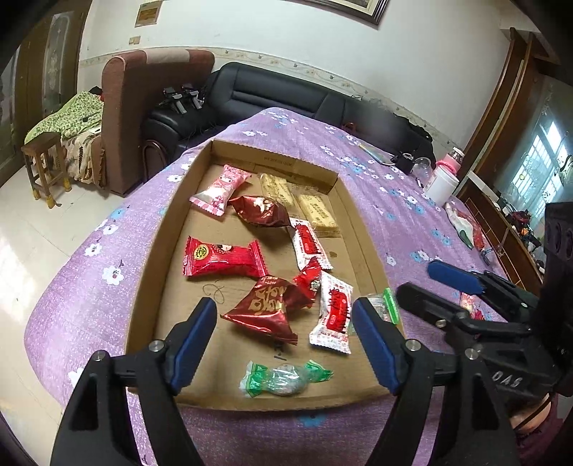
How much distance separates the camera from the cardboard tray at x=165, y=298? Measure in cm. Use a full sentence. In camera coordinates, the cardboard tray at x=165, y=298 has a depth of 15.0cm.
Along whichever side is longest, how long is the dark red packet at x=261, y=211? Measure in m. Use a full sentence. Along its longest axis, the dark red packet at x=261, y=211 measures 0.058m.
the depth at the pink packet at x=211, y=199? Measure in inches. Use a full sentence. The distance from the camera to the pink packet at x=211, y=199 is 8.8in.
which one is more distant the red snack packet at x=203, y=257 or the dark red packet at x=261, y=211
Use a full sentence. Between the red snack packet at x=203, y=257 and the dark red packet at x=261, y=211, the greater distance from the camera belongs to the dark red packet.
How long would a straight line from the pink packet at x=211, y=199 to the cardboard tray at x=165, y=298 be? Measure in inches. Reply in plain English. Straight-line distance, the pink packet at x=211, y=199 to the cardboard tray at x=165, y=298: 4.6in.
